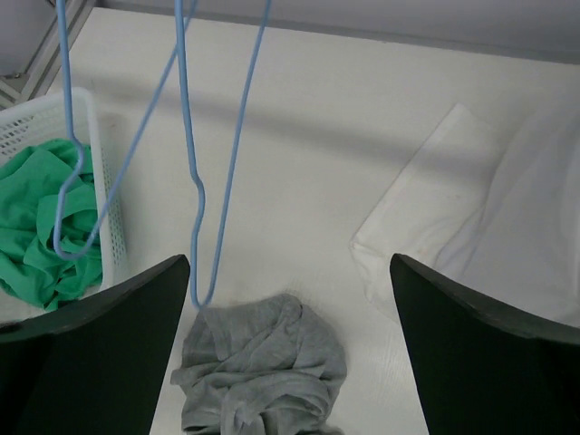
To move the white garment at (441,186) off the picture by the shortest route, should it be slid right or left?
=> right
If I push the white garment at (441,186) from its left side, will it move toward the centre or away from the centre of the photo?
=> away from the centre
